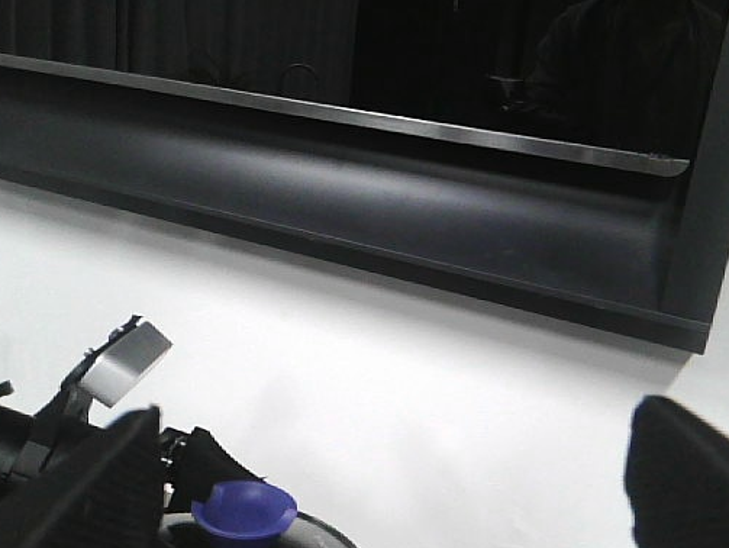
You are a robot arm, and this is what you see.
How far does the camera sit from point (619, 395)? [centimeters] 59.0 centimeters
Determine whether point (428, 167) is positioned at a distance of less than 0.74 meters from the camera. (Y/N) Y
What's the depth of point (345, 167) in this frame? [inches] 24.5 inches
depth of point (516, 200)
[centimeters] 56.2 centimeters
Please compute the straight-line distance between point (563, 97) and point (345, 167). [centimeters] 19.4 centimeters
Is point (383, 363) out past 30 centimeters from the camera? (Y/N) Y
